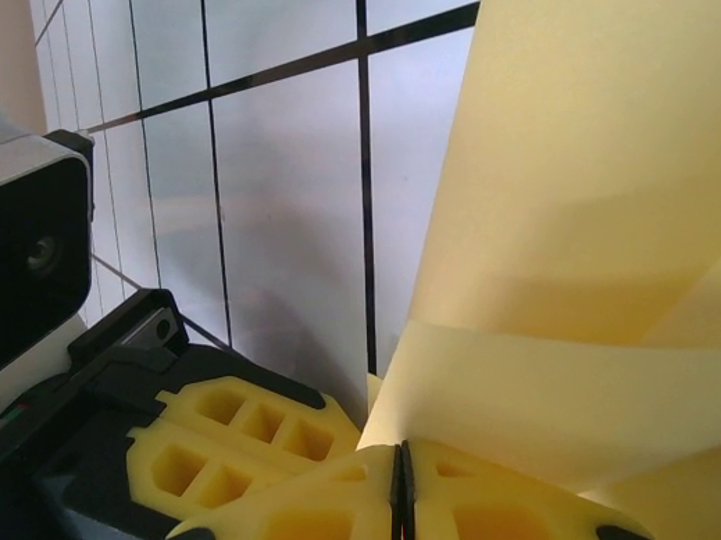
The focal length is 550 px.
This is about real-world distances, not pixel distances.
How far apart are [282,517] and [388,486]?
14 millimetres

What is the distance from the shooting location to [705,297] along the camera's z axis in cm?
6.1

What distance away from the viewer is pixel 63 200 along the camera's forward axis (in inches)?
4.63

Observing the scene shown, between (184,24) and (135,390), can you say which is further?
(184,24)

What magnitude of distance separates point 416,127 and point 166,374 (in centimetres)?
8.7

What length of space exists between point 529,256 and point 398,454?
1.44 inches

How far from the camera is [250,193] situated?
18.7cm

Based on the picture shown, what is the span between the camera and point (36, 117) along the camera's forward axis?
2.074 feet

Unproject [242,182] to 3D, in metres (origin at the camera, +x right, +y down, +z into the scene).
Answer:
(-0.040, -0.030, 0.191)

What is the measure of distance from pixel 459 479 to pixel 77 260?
0.333 feet

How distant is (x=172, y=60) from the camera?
9.27 inches

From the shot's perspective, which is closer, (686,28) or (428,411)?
(686,28)

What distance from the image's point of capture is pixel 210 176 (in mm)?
216

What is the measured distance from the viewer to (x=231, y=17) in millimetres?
181

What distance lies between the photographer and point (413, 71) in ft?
0.366

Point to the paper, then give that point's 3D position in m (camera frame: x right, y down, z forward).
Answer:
(642,208), at (0.035, -0.008, 0.066)

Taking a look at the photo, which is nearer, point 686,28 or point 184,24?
point 686,28

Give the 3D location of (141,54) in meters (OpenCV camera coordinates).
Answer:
(-0.107, -0.106, 0.274)
